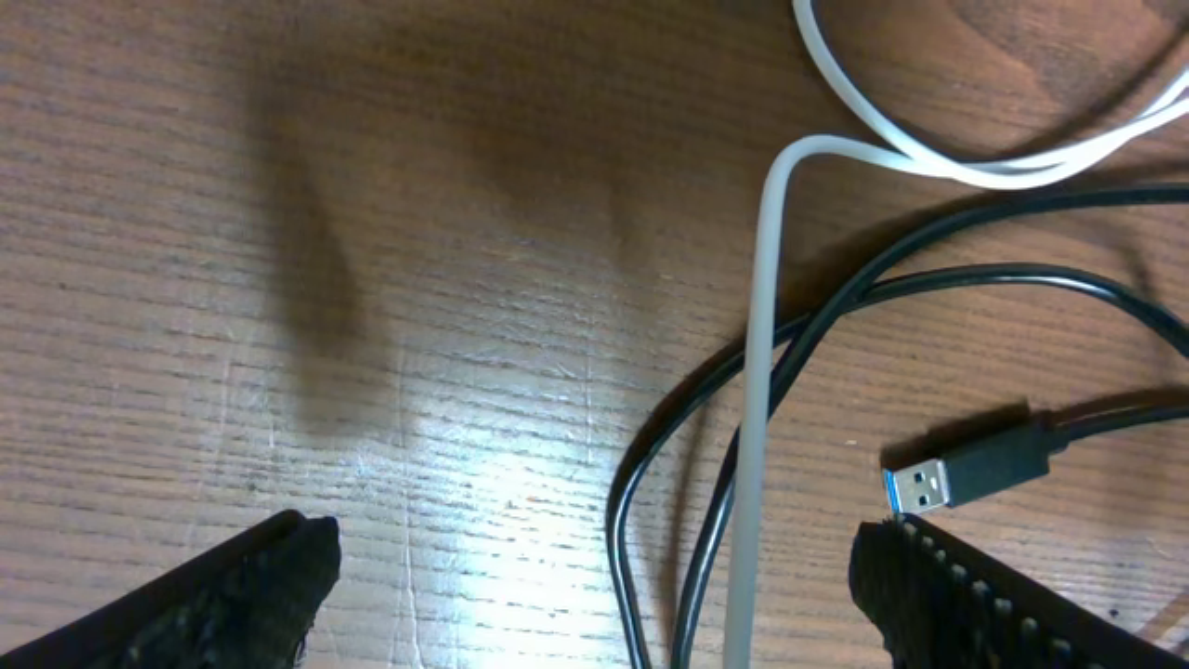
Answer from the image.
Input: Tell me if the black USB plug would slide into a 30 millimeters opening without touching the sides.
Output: yep
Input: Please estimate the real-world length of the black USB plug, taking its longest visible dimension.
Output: 46 millimeters
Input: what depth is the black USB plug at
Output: 142 millimeters
